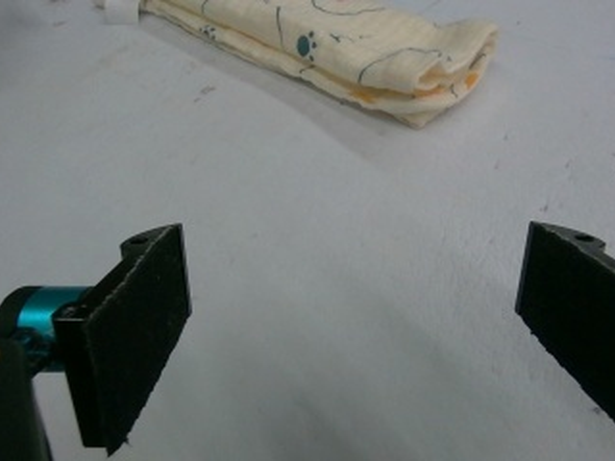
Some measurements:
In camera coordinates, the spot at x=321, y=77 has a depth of 22 cm.
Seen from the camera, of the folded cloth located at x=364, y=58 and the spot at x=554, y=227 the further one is the folded cloth located at x=364, y=58.
